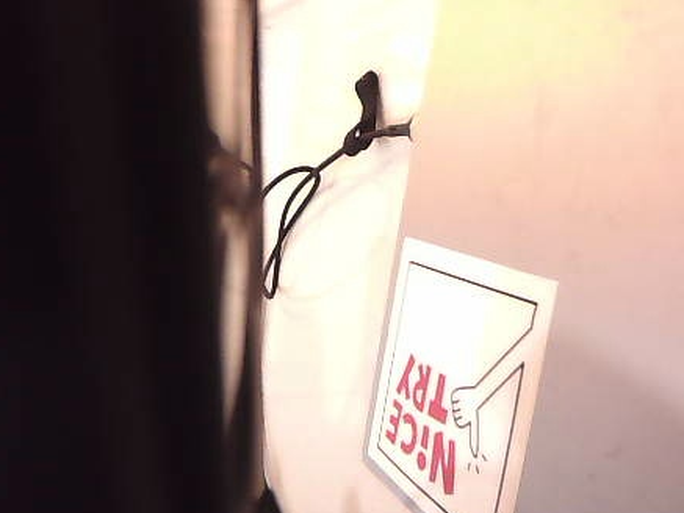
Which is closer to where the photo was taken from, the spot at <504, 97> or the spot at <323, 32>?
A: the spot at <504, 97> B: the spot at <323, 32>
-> A
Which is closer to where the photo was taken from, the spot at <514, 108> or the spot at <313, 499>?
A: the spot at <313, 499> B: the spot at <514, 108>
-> B
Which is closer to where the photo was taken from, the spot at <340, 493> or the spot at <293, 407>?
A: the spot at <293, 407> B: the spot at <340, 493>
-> B
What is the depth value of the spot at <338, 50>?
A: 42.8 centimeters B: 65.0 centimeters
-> A
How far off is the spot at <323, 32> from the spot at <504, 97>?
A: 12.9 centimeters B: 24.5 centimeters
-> B
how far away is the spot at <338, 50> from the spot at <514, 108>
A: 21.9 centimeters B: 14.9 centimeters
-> A
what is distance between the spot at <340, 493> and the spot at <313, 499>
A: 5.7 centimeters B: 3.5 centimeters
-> B
